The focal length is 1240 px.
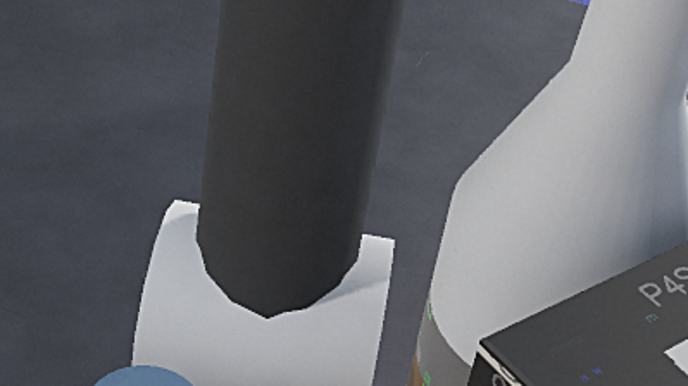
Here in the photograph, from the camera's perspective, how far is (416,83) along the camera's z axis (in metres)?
0.754

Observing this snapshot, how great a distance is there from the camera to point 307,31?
0.339m

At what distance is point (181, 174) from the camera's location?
655 mm

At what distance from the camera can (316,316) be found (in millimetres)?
391

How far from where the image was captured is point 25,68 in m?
0.711

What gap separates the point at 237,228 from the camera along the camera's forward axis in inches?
14.86

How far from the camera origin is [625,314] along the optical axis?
0.294 meters

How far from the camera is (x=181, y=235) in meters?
0.402
